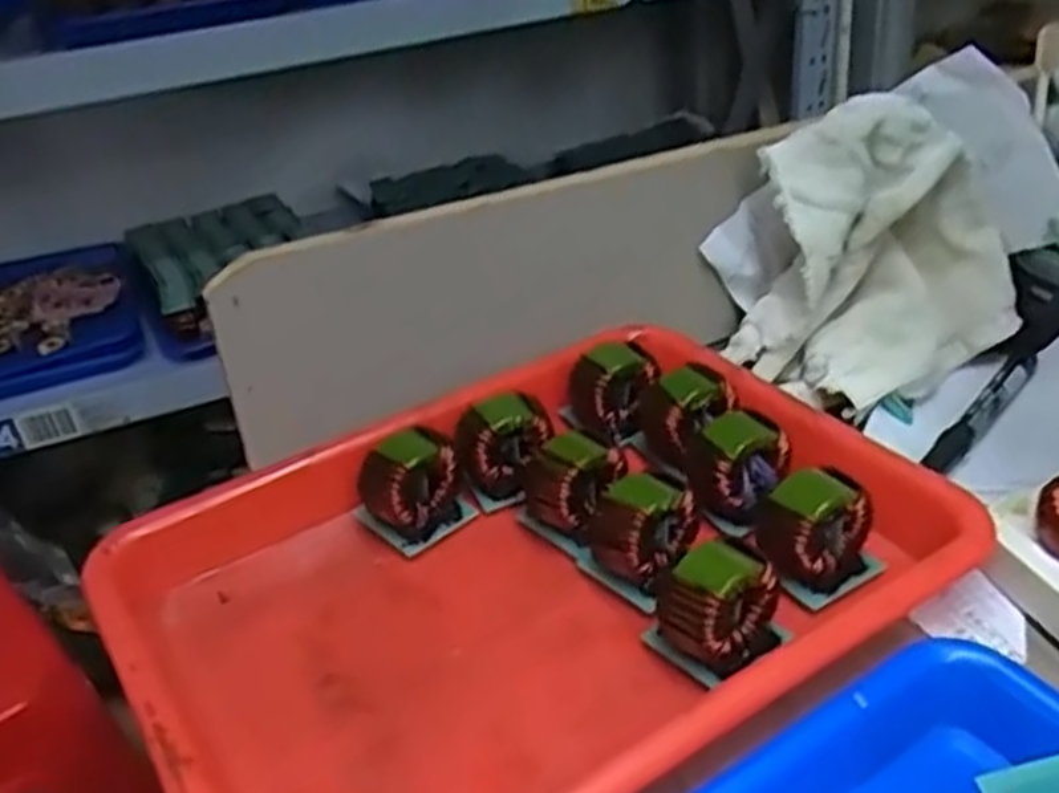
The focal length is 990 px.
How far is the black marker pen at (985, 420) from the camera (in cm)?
52.7
